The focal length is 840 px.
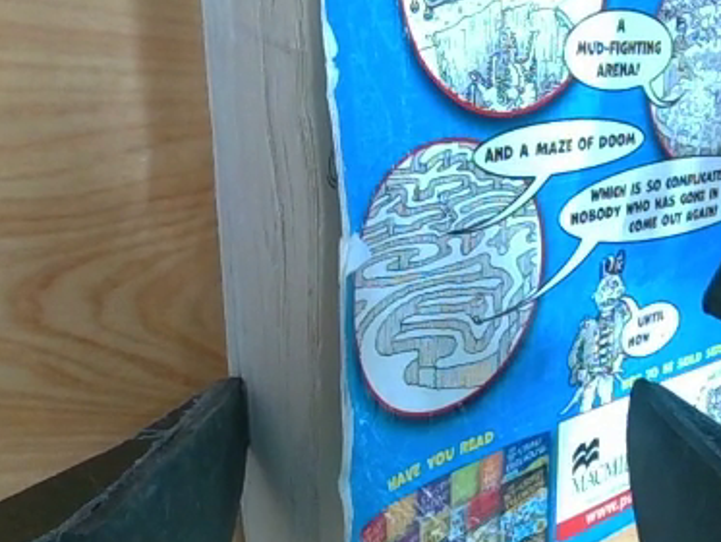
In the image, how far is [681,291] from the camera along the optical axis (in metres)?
0.173

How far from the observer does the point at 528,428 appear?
0.155m

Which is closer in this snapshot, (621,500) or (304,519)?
(304,519)

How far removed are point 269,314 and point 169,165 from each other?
0.030m

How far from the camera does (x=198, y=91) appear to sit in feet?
0.461

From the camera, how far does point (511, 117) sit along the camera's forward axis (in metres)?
0.136

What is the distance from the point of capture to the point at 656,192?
16.1 centimetres

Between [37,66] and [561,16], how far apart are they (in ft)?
0.268

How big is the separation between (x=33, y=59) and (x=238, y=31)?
1.17 inches

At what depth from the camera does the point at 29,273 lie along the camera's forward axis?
134mm

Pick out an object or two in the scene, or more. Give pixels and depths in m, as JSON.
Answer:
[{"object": "book", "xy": [555, 117], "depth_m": 0.141}]

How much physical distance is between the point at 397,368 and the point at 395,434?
0.011 metres

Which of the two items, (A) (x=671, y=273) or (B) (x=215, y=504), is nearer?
(B) (x=215, y=504)

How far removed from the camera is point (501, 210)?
13.9 centimetres

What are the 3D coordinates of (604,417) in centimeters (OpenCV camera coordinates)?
(5.0, 3.0, 16.7)

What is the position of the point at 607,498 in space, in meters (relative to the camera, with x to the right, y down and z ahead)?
(0.053, 0.049, 0.174)

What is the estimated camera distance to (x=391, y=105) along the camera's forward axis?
12.2 cm
